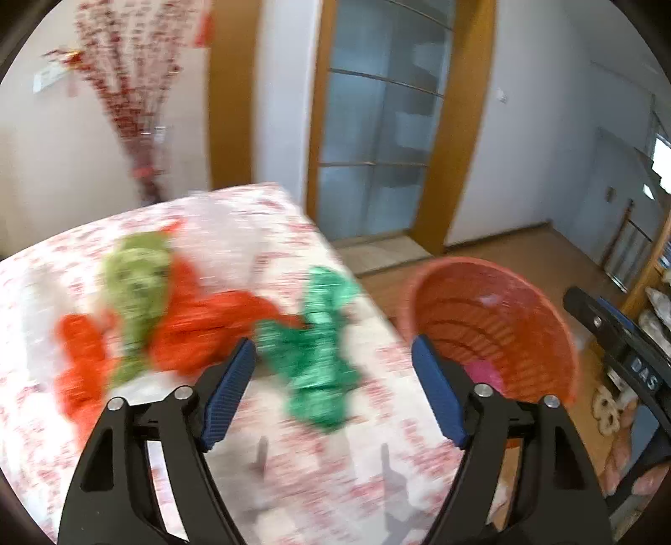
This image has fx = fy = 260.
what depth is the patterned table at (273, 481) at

about 0.123 m

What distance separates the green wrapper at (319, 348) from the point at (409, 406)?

about 0.086 m

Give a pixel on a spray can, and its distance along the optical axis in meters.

I can't tell, because I don't see any spray can.

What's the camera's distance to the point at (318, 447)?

about 0.147 m

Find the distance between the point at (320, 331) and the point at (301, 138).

about 0.851 m

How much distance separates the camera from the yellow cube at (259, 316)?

I can't answer that: there isn't a yellow cube in the photo.

